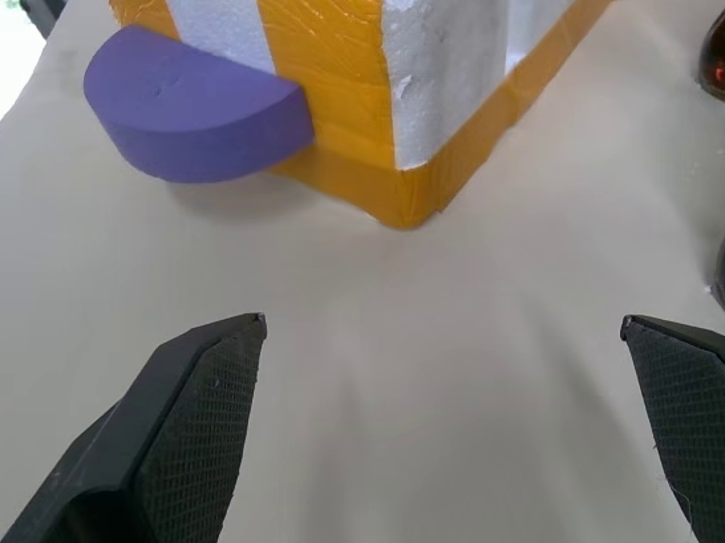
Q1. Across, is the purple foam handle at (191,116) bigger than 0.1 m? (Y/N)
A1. N

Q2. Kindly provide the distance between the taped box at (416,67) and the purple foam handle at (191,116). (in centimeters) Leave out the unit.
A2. 8.3

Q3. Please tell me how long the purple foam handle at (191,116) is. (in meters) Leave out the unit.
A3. 0.090

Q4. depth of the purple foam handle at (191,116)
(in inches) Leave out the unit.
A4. 7.4

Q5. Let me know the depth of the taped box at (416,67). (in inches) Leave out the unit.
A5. 7.0

